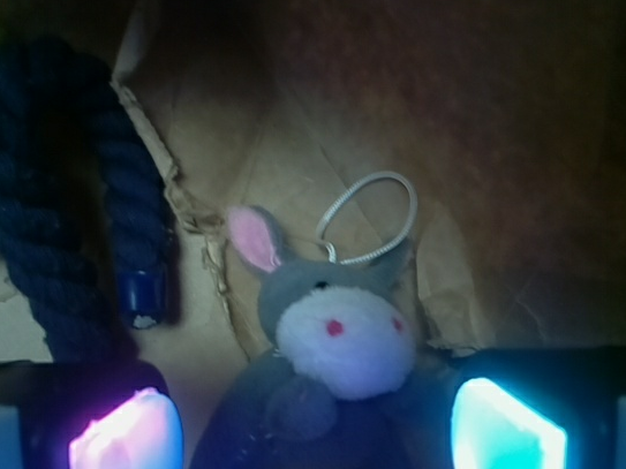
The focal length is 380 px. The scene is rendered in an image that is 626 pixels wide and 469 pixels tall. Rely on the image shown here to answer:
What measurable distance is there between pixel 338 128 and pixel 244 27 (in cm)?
4.7

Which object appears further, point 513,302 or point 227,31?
point 227,31

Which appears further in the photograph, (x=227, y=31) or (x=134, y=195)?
(x=227, y=31)

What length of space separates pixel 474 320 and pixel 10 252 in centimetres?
12.1

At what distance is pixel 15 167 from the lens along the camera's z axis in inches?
2.91

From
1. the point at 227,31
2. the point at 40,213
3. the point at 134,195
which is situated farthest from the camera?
the point at 227,31

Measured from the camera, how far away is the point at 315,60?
0.128 metres

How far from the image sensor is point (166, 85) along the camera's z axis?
0.383ft

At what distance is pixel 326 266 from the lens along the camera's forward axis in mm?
96

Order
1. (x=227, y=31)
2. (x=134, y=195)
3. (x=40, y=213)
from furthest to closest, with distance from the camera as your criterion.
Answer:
1. (x=227, y=31)
2. (x=134, y=195)
3. (x=40, y=213)

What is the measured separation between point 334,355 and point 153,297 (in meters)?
0.050

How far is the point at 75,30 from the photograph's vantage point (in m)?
0.120

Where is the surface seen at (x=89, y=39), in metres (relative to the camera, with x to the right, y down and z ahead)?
(-0.073, -0.064, 0.120)

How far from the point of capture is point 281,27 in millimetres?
127

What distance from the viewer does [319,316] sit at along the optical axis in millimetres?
81

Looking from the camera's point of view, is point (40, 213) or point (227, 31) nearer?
point (40, 213)

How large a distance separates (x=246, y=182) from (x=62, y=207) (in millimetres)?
54

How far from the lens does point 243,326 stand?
0.114 metres

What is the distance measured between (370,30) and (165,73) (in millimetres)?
64

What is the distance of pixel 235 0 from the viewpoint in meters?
0.128

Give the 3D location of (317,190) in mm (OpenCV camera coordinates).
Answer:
(2, -15, 129)

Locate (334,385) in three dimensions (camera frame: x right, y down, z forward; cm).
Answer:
(0.4, 3.1, 7.6)

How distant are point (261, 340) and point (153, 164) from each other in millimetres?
60
